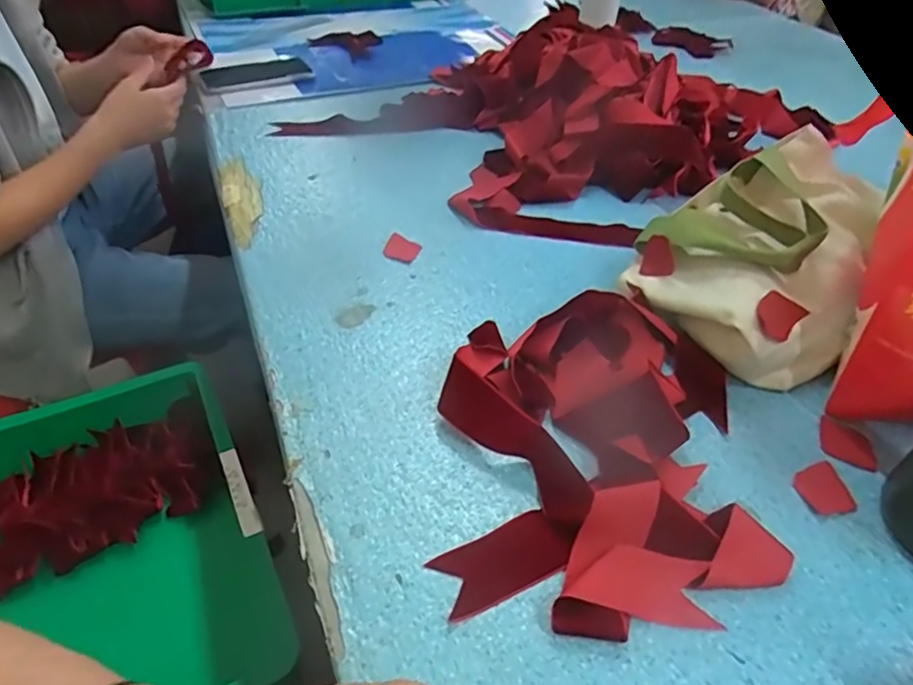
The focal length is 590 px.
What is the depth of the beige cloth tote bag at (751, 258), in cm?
49.7
